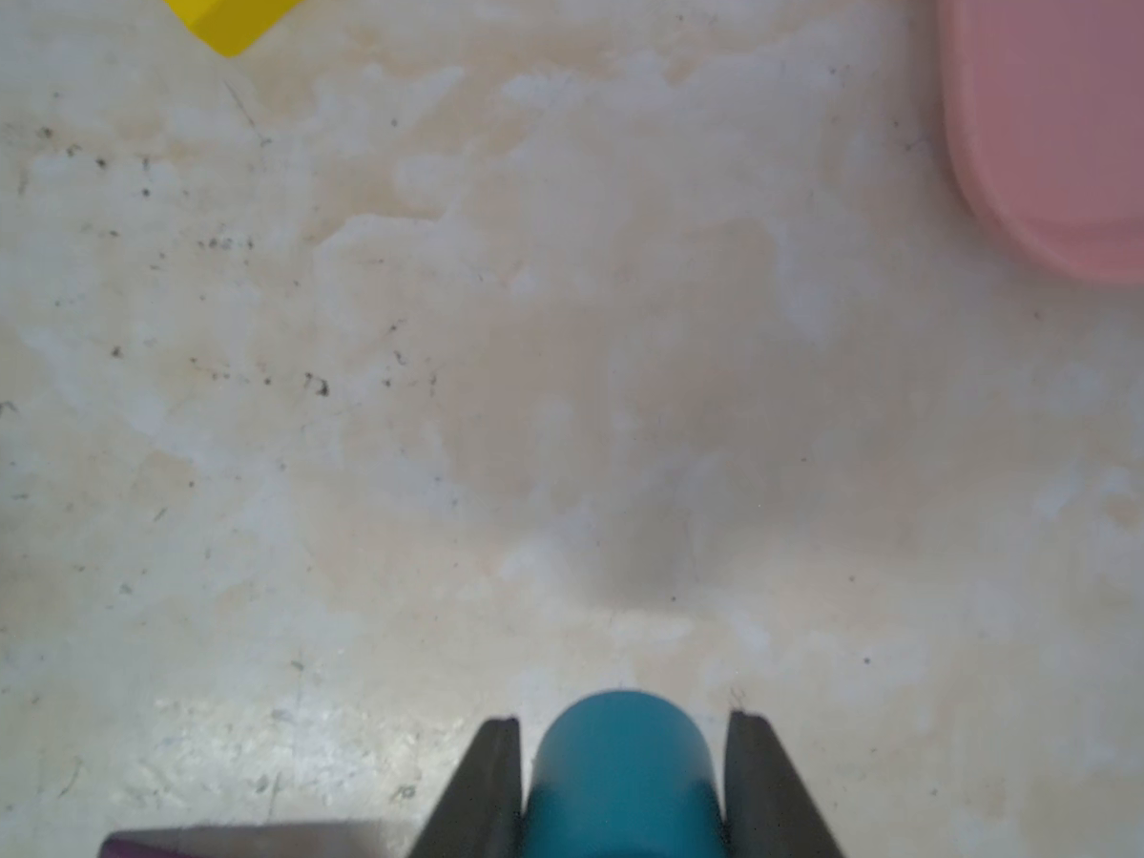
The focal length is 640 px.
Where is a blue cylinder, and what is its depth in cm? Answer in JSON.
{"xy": [626, 834], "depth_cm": 6.9}
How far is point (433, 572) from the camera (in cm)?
13.9
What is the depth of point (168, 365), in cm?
13.2
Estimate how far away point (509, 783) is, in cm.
8.1
